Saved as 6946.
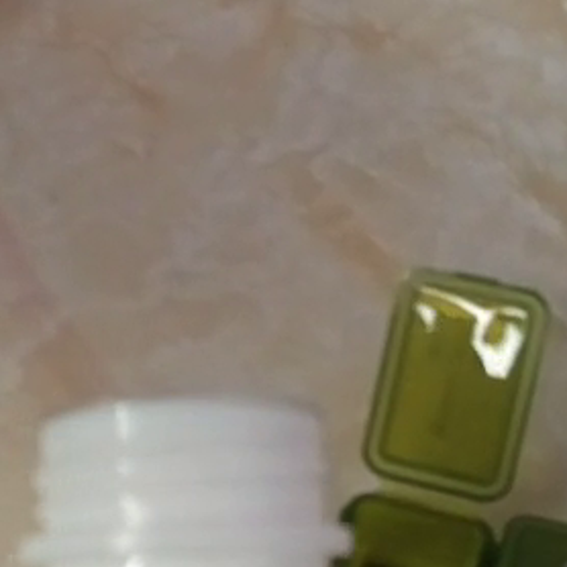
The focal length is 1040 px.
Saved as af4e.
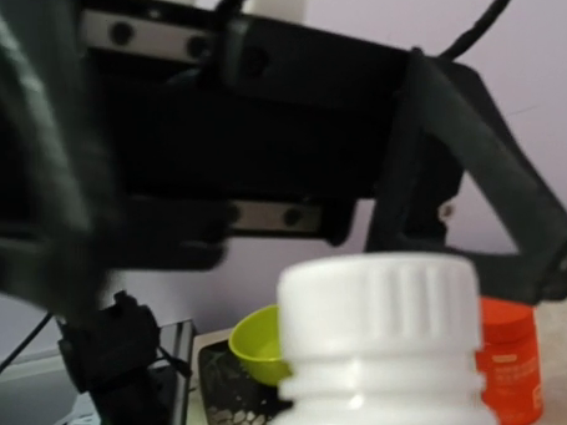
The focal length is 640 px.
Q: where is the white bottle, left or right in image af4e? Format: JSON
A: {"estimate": "right"}
